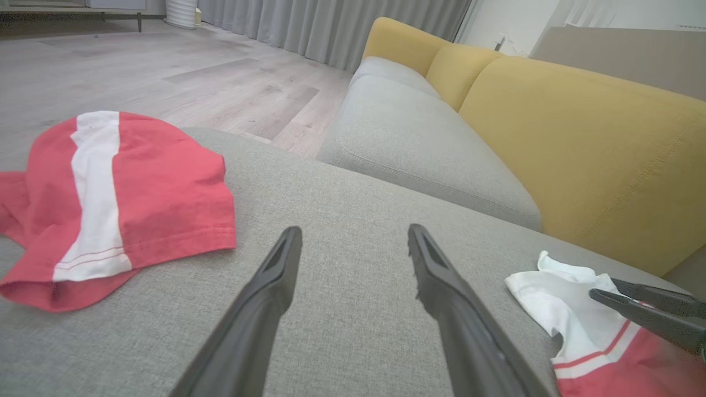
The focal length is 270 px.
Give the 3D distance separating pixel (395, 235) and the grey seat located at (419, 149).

40 cm.

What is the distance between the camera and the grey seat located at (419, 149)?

64 cm.

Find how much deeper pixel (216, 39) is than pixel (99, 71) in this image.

134 cm.

